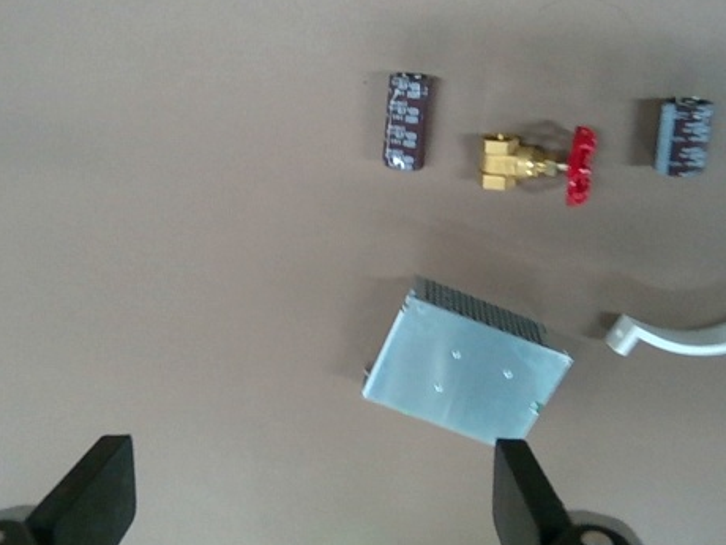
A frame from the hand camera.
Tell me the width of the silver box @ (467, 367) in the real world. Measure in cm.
13.0 centimetres
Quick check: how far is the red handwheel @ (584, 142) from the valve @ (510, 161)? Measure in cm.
4.8 centimetres
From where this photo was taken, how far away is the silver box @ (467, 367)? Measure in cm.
45.8 centimetres
